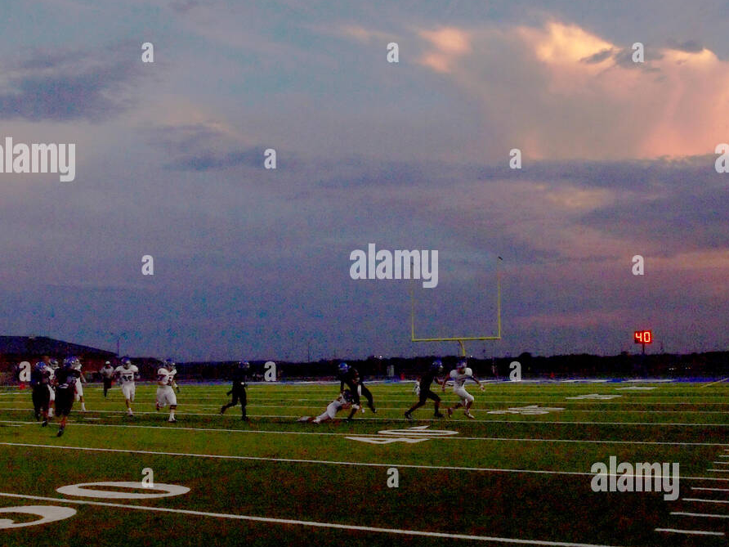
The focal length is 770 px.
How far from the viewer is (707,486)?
29.3 ft

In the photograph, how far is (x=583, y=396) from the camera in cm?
2848

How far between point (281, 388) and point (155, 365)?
3403cm

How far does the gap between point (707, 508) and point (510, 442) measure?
19.9ft

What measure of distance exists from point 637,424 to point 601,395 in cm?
1297

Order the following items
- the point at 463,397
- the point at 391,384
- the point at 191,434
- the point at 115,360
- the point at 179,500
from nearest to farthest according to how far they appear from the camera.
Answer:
the point at 179,500 → the point at 191,434 → the point at 463,397 → the point at 391,384 → the point at 115,360

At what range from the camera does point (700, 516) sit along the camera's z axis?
24.1 feet

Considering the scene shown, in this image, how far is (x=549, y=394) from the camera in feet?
101

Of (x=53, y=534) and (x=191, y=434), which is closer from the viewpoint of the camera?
(x=53, y=534)

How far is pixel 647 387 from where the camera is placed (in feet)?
115

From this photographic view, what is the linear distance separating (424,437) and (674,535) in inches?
325

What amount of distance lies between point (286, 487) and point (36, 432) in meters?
9.96

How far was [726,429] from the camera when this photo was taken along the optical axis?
603 inches

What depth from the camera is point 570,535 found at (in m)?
6.69

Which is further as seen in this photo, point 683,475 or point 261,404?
point 261,404

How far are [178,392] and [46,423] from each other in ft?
67.1

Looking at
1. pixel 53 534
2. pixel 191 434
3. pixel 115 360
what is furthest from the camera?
pixel 115 360

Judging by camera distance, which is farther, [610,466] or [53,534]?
[610,466]

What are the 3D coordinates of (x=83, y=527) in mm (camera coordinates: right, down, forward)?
(-2665, 2420, 7348)

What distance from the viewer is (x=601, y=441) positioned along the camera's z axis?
13.7m

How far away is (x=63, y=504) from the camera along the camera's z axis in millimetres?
8537

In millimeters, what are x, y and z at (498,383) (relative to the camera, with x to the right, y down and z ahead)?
(7848, 6446, 44474)

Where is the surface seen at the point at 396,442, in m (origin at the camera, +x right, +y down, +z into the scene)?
(0.59, 3.07, 13.87)
